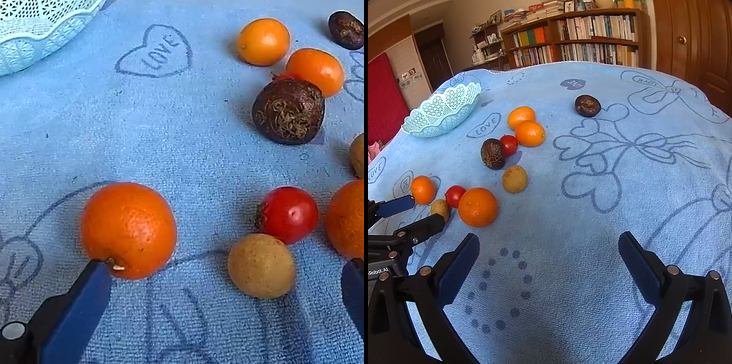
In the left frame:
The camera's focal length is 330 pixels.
Q1. Determine whether the dark brown fruit at (x=289, y=112) is narrower than 10 cm.
(A) No
(B) Yes
A1. B

Q2. Is the tan round fruit at (x=262, y=266)'s width bigger than 1.1 cm?
(A) Yes
(B) No
A2. A

Q3. Is the dark brown fruit at (x=289, y=112) nearer to the camera than the red tomato at (x=289, y=214), or the other way round?
(A) the dark brown fruit
(B) the red tomato
A3. B

